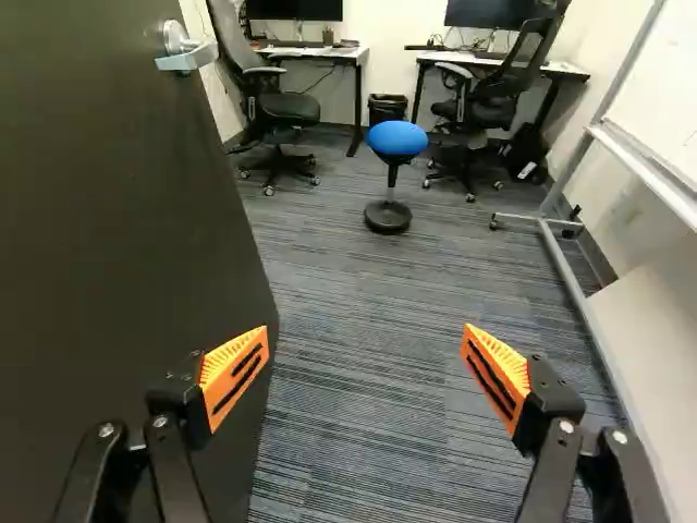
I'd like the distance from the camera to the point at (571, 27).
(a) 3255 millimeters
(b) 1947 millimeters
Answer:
(b)
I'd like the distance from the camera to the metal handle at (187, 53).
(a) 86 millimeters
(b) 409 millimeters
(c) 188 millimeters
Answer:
(b)
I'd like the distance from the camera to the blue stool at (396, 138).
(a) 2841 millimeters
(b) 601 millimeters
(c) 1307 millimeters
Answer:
(c)
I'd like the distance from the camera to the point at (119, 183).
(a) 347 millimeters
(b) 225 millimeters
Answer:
(a)
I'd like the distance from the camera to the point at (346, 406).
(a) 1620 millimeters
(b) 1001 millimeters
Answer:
(b)
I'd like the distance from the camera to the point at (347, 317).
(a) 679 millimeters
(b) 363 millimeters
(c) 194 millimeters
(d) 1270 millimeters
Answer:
(d)
